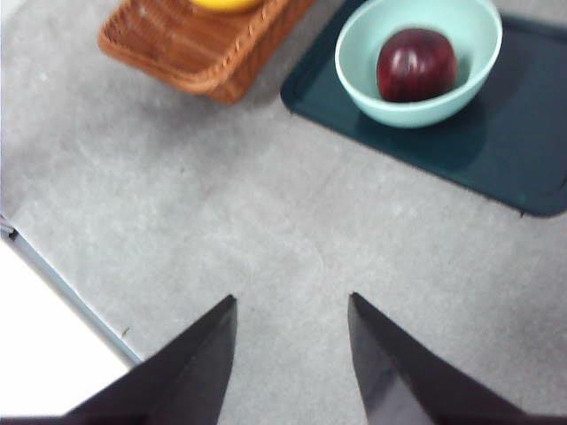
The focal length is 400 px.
Which one is farther, camera-wise: the spot at <328, 34> or the spot at <296, 369>?
the spot at <328, 34>
what depth is the spot at <310, 210> at
34.0 centimetres
Which has the lower depth value, the spot at <178, 54> or the spot at <247, 53>?
the spot at <247, 53>
What depth would a depth sensor at the camera report for the spot at <309, 363>?
29.0 centimetres
Measure the straight-line distance from the spot at <178, 54> to the spot at <309, 363>.
36.5 centimetres
Distance from the spot at <328, 34> to the spot at <310, 210>?
19.7 centimetres
What depth would a depth sensor at the camera report for the spot at <428, 193>?
31.5 centimetres
